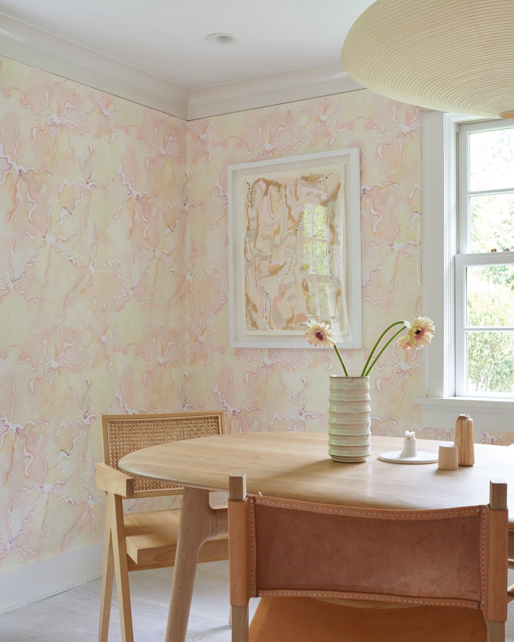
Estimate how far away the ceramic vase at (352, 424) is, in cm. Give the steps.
Edges: (350, 376), (349, 462)
Physical size: about 26.5 cm
Size in pixels = sqrt((350 - 349)^2 + (462 - 376)^2) = 86 px
Focal length: about 670 px
Distance = focal length * physical size / size in pixels = 670 * 26.5 / 86 = 206.5 cm
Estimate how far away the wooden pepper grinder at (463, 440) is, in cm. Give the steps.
Edges: (462, 414), (465, 466)
Physical size: about 15.5 cm
Size in pixels = sqrt((465 - 462)^2 + (466 - 414)^2) = 52 px
Distance = focal length * physical size / size in pixels = 670 * 15.5 / 52 = 199.7 cm
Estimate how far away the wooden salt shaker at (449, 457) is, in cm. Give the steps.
Edges: (448, 445), (448, 470)
Physical size: about 7.0 cm
Size in pixels = 470 - 445 = 25 px
Distance = focal length * physical size / size in pixels = 670 * 7.0 / 25 = 187.6 cm
